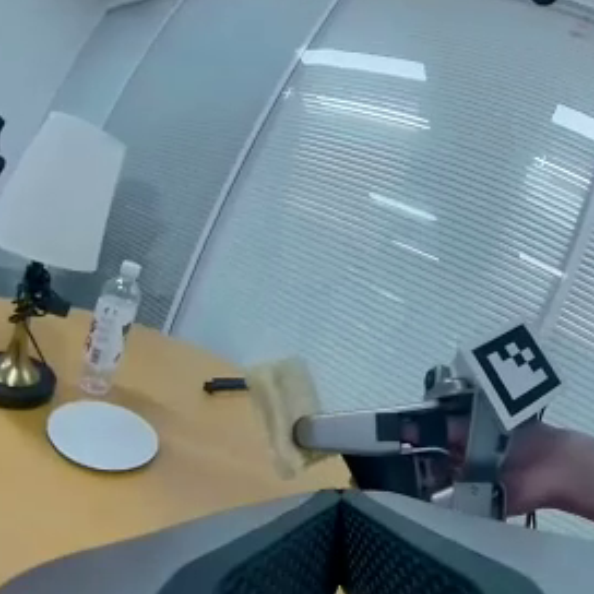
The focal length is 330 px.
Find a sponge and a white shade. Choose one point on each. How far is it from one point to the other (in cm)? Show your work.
Sponge: pixel (282, 387), depth ≈ 23.1 cm
White shade: pixel (51, 212), depth ≈ 29.5 cm
Difference across the image ≈ 33.2 cm
Depth difference = 29.5 − 23.1 = 6.4 cm
Distance = √(difference across the image² + depth difference²) = √(33.2² + 6.4²) = 33.8 cm
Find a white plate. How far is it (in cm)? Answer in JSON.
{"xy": [103, 437], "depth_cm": 39.2}
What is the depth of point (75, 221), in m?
0.324
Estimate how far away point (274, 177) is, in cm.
106.9
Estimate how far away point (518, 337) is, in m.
0.218
